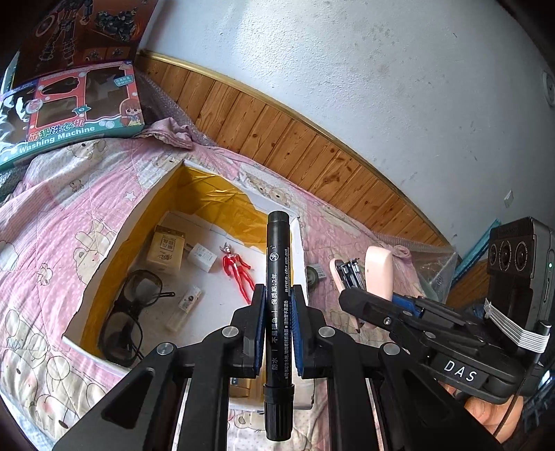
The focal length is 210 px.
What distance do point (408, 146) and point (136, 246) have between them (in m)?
0.822

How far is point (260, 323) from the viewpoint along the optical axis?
8.8 cm

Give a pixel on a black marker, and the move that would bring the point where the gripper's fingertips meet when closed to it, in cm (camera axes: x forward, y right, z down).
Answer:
[277, 250], offset (-0.9, 0.0, -2.6)

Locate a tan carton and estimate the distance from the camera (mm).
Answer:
(165, 248), 294 mm

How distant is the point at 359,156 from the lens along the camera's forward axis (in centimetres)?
65.7

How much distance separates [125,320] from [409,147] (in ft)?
2.906

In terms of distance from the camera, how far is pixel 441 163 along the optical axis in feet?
2.044

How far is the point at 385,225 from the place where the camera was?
2.705 ft

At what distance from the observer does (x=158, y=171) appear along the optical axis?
0.435m

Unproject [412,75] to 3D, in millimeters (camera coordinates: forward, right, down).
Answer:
(439, 442, -519)

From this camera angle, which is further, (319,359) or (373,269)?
(373,269)

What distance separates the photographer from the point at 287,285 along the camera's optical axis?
4.52 inches

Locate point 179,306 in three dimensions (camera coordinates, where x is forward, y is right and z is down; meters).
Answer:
(0.267, -0.138, 0.101)

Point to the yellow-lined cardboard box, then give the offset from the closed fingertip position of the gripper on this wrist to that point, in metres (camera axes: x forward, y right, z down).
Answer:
(215, 201), offset (0.229, -0.108, -0.094)

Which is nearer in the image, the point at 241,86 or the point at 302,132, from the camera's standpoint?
the point at 241,86

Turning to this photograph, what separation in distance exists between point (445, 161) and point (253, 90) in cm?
76.0

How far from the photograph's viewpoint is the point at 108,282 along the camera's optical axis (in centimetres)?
17.8

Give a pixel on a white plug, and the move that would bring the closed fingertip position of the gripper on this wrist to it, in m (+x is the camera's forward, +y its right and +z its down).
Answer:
[203,256], offset (0.200, -0.119, 0.000)

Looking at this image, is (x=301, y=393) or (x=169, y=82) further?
(x=169, y=82)

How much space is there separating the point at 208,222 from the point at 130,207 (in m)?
0.161

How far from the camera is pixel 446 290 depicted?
877 millimetres
